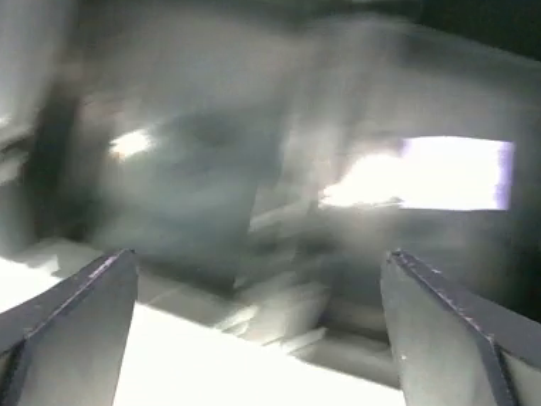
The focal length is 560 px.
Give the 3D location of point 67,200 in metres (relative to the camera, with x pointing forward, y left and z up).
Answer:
(0.273, 0.100, 0.001)

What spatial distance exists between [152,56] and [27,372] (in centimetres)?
21.6

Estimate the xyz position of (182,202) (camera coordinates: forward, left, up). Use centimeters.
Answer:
(27.6, 4.3, 0.1)

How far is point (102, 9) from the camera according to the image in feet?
0.85

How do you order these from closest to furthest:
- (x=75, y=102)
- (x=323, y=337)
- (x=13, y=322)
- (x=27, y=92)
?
(x=13, y=322) → (x=27, y=92) → (x=323, y=337) → (x=75, y=102)

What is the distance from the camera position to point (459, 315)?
9.7 cm

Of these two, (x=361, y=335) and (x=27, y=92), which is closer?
(x=27, y=92)

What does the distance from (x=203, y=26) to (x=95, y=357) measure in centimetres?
19.8

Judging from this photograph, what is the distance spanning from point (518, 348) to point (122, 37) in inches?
9.68

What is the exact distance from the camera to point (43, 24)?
0.667 ft

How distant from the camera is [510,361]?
7.6 cm

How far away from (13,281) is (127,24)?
14.2cm

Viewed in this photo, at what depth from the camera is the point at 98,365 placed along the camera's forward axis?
11.9 cm

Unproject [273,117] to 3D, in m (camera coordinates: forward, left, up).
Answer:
(0.274, -0.001, 0.042)

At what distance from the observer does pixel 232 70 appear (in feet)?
0.90

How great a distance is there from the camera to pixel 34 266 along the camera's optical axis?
236mm

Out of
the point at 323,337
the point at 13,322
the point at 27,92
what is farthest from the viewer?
the point at 323,337

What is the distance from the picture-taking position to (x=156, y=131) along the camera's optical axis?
27.5 cm

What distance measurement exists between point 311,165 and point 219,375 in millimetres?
132

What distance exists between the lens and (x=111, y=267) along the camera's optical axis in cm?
13.0

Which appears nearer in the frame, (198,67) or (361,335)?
(361,335)

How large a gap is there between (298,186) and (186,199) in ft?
0.30

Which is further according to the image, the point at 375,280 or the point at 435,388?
the point at 375,280
